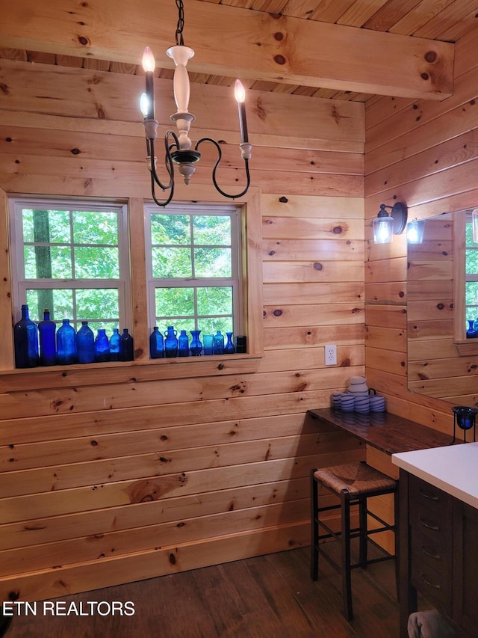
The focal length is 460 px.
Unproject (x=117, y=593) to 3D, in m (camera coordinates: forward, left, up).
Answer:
(2.37, 0.63, -1.41)

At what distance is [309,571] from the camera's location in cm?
250

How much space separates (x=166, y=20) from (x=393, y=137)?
1411mm

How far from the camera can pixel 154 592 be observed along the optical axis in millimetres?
2369

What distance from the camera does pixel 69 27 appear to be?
5.44 ft

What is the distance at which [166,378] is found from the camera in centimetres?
250

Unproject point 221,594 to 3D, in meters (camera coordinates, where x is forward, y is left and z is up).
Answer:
(2.34, 0.09, -1.40)

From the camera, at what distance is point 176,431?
254 cm

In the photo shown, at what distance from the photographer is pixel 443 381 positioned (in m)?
2.22

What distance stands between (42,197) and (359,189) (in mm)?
1829

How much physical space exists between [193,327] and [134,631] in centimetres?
150

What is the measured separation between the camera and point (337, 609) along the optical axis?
219 centimetres

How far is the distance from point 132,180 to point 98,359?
0.96m

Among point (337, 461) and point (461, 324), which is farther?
point (337, 461)

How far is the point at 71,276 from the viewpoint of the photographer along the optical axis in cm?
244

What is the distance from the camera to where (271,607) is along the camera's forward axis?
2.22 metres

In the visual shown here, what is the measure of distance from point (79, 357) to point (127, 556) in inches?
42.8

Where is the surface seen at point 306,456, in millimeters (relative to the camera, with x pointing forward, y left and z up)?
(2783, -410, -833)

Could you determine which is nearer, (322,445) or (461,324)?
(461,324)

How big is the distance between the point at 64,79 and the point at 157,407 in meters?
1.74
